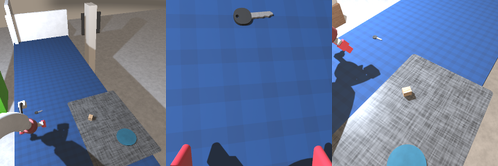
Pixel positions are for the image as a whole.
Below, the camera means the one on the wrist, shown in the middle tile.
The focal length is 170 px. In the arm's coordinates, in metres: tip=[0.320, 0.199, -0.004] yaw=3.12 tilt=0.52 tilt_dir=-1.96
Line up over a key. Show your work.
Key: at (248, 16)
Where the gripper would land: (244, 149)
Gap right in the picture ≈ 0.000 m
Gap up in the picture ≈ 0.141 m
Picture right, in the arm's axes = (cos(yaw), sin(yaw)) = (cos(3.12), sin(3.12)) = (-1.000, 0.022)
Picture up, in the arm's axes = (-sin(yaw), cos(yaw)) = (-0.022, -1.000)
Move = gap right * picture right + gap up * picture up = 0.000 * (-1.000, 0.022) + 0.141 * (-0.022, -1.000) = (-0.003, -0.141) m
New position = tip + move = (0.320, 0.199) + (-0.003, -0.141) = (0.317, 0.058) m
Length of the move = sqrt((-0.003)^2 + (-0.141)^2) = 0.141 m
Lined up before the move (within 0.02 m)? 0.141 >= 0.02, so no
